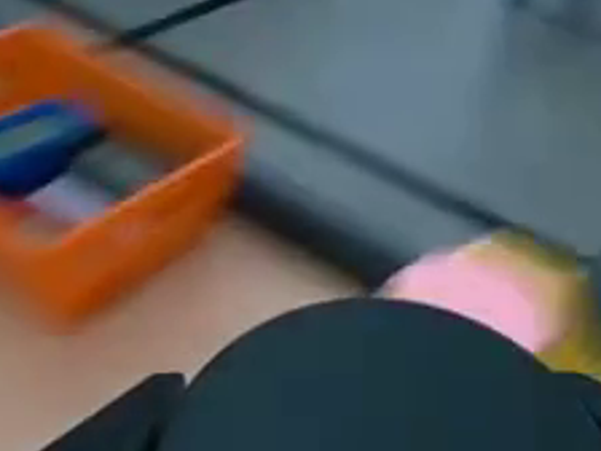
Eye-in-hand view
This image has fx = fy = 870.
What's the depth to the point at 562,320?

24.0 cm

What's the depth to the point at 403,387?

8.7 cm

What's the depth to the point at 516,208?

187.1 cm

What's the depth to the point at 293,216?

39.9 cm

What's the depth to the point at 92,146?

41.1 cm

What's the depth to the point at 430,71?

232.4 cm

